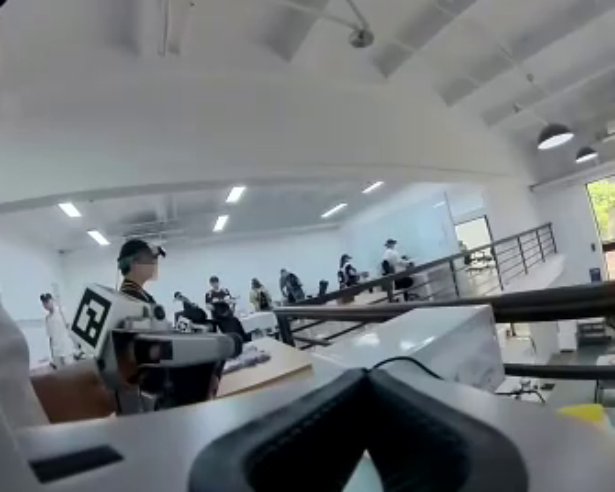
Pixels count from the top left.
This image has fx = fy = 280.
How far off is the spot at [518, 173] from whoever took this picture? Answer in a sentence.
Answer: The distance between the lens and the spot at [518, 173] is 4.57 meters.
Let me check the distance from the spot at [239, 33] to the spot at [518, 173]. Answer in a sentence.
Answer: The estimated distance from the spot at [518, 173] to the spot at [239, 33] is 5.63 meters.
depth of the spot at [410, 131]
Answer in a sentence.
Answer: The spot at [410, 131] appears at a camera distance of 3.30 meters.
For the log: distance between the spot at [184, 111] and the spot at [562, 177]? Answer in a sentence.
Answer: The distance from the spot at [184, 111] to the spot at [562, 177] is 7.23 meters.
